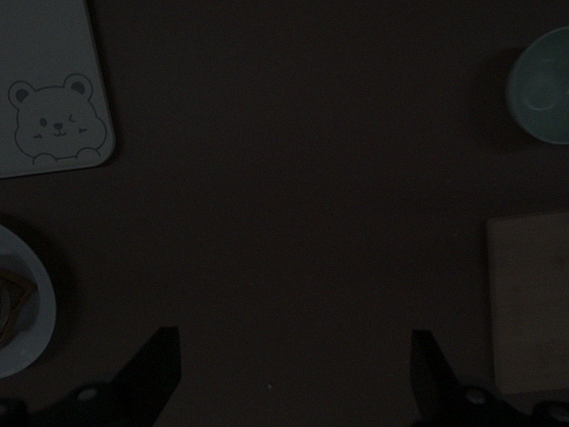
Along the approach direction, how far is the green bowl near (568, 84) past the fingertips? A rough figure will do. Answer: About 30 centimeters
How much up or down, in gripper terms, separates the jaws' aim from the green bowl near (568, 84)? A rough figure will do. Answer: 15 centimeters up
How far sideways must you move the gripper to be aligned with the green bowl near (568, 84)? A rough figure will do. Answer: 29 centimeters right
